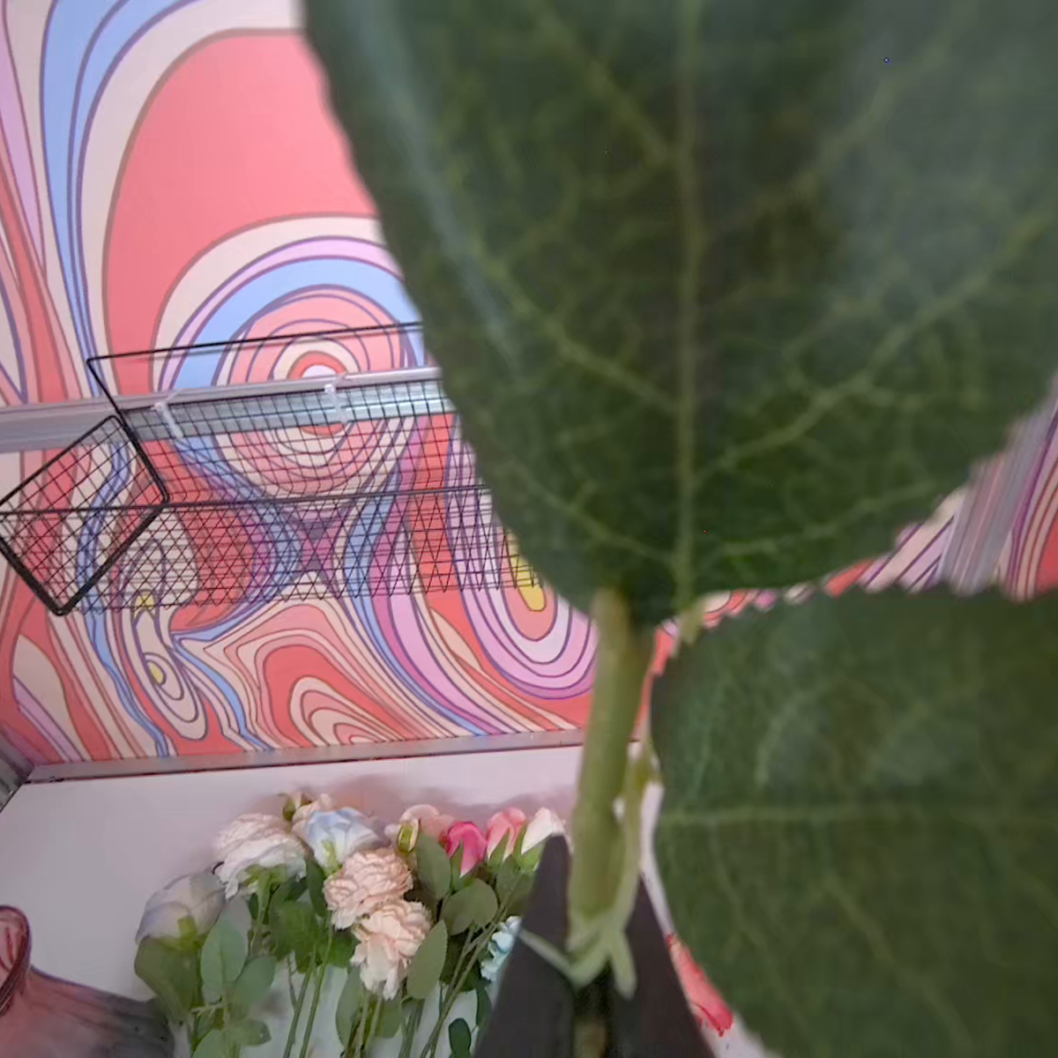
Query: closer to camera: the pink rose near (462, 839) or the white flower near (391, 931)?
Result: white flower
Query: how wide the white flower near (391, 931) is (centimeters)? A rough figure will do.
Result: 6
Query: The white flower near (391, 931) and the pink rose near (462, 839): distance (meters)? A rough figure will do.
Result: 0.10
